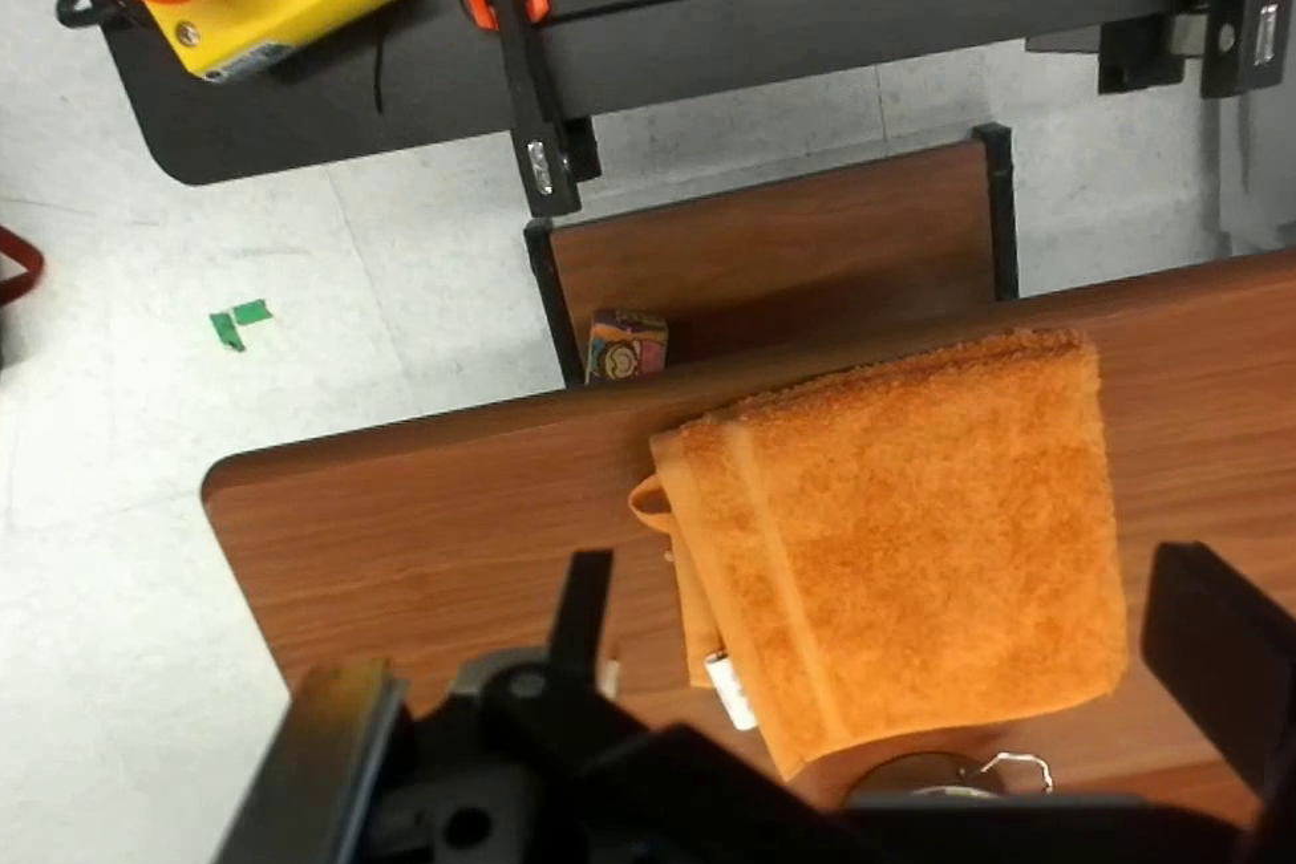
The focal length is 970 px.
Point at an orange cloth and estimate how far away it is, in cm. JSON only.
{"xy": [891, 495], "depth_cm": 40.6}
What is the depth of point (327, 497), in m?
0.429
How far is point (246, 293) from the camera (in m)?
1.147
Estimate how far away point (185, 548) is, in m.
1.317
